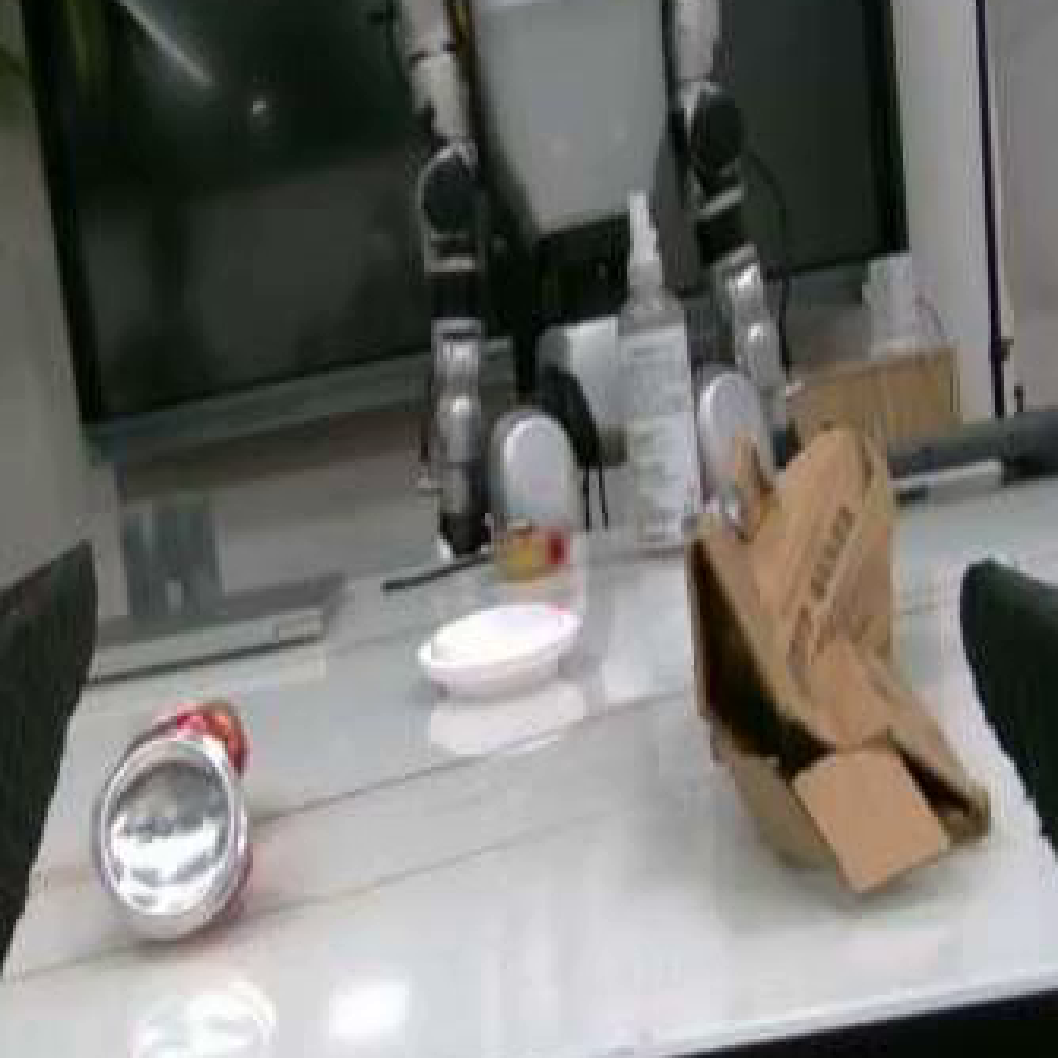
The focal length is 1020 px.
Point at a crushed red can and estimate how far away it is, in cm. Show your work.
Location: (172, 856)
Opposite edges: (96, 822), (248, 822)
Apparent size = 248 - 96 = 152 px
Real size: about 5.2 cm
Distance from the camera = focal length * real size / apparent size = 1020 * 5.2 / 152 = 34.9 cm
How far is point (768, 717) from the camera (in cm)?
32.0
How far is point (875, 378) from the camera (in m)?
2.073
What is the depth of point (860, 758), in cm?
30.0
